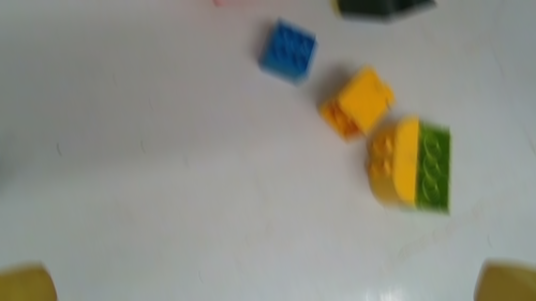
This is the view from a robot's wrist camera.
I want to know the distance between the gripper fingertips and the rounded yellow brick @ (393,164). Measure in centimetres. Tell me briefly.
22.0 cm in a straight line.

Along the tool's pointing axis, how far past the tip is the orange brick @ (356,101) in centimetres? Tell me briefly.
Approx. 20.4 cm.

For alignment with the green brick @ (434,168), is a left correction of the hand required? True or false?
false

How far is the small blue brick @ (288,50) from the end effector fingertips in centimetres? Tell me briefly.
22.3 cm in a straight line.

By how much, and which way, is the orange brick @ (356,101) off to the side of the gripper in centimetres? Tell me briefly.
Should be 6.6 cm right.

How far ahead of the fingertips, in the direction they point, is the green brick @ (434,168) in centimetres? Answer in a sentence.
It's 20.4 cm.

